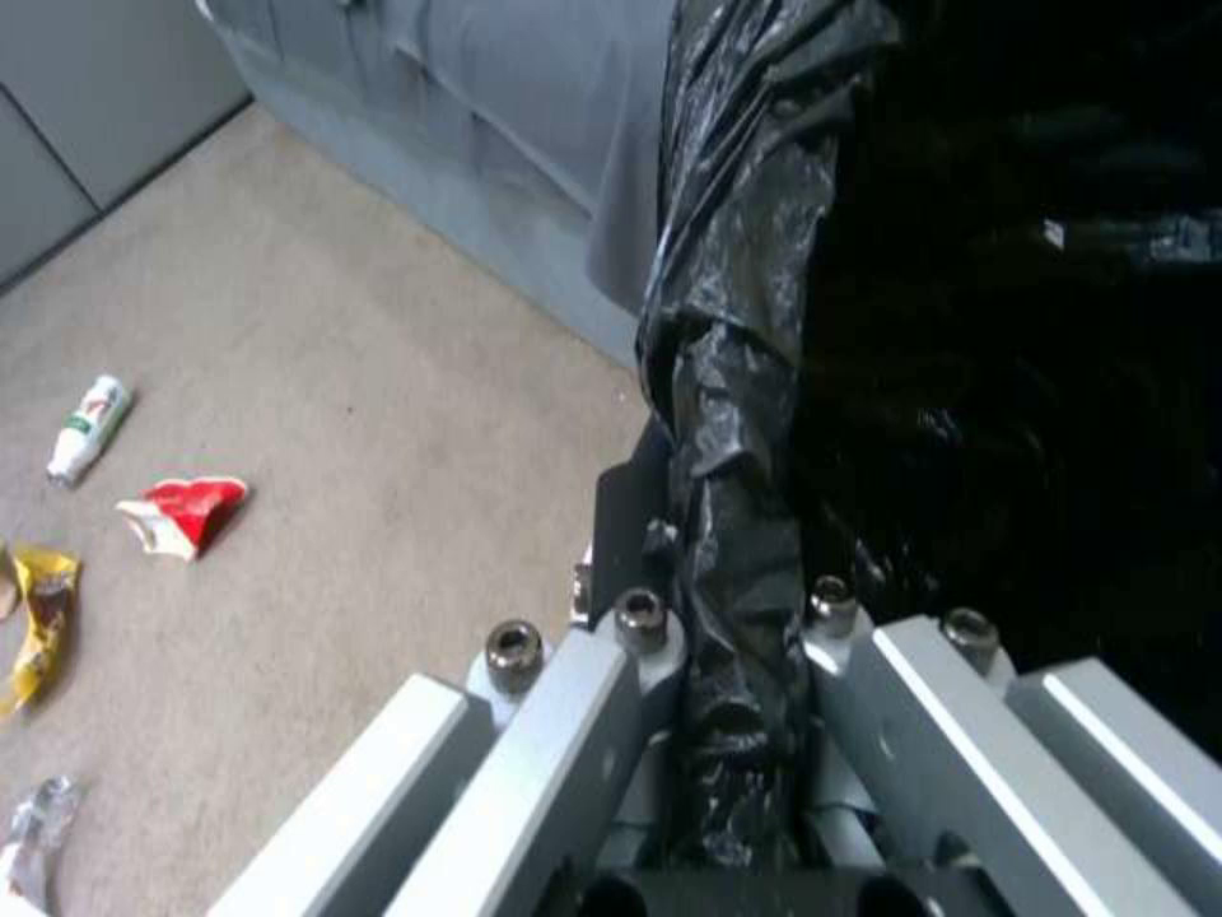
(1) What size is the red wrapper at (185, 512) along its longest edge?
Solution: 139 mm
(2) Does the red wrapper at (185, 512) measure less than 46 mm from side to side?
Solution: no
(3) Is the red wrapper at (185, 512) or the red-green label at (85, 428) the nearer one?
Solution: the red wrapper
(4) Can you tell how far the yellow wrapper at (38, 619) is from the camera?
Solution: 737 mm
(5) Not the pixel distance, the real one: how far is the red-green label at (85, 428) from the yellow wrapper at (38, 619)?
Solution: 255 mm
